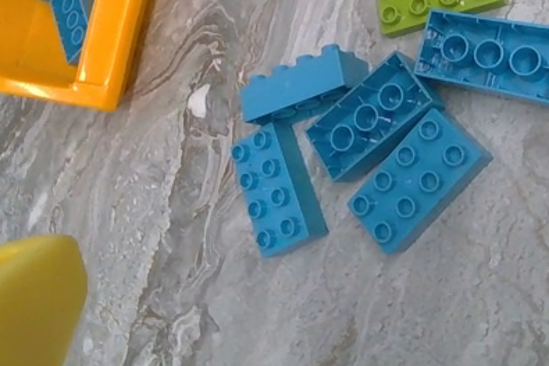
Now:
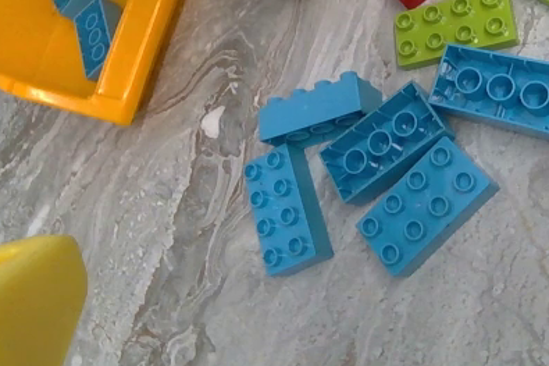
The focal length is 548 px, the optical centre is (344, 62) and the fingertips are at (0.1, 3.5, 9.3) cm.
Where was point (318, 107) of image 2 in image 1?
[301, 84]
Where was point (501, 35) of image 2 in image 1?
out of view
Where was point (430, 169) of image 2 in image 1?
[419, 143]
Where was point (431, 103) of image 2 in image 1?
[417, 74]
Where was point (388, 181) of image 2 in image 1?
[377, 157]
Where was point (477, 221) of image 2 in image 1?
[471, 193]
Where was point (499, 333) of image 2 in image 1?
[498, 305]
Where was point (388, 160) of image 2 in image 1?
[377, 135]
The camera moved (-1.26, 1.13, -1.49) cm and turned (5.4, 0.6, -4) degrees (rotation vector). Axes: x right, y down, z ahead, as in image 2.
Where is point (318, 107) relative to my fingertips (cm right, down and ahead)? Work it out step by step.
Match in image 1: (301, 84)
Lens distortion: small
Corrected for the turn = (301, 84) rotated by (-5.4, -0.6, 4) degrees = (292, 133)
Shift in x = 292 - 318 = -26 px
Pixels from centre = 292 - 344 = -52 px
Depth = (focal length * move right - pixels from centre * move ahead) / shift = (548 * (-1.26) - (-52) * (-1.49)) / (-26) = (-690.48 - 77.48) / (-26) = -767.96 / (-26) = 29.5 cm
Right of the camera = (x - centre x) * depth / focal length = (318 - 344) * 29.5 / 548 = -1.4 cm
Down from the camera = (y - centre y) * depth / focal length = (107 - 62) * 29.5 / 548 = 2.4 cm
From the fingertips = (right, down, depth) - fingertips = (-1.4, 2.4, 29.5) - (0.1, 3.5, 9.3) = (-1.5, -1.1, 20.2) cm
Between the fingers? no
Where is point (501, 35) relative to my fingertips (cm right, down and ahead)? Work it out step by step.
Match in image 1: out of view, so can't triangulate
Estimated depth: about 27.3 cm
Right of the camera = (x - centre x) * depth / focal length = (501 - 344) * 27.3 / 548 = 7.8 cm
Down from the camera = (y - centre y) * depth / focal length = (35 - 62) * 27.3 / 548 = -1.3 cm
From the fingertips = (right, down, depth) - fingertips = (7.8, -1.3, 27.3) - (0.1, 3.5, 9.3) = (7.7, -4.8, 18.0) cm
Between the fingers? no
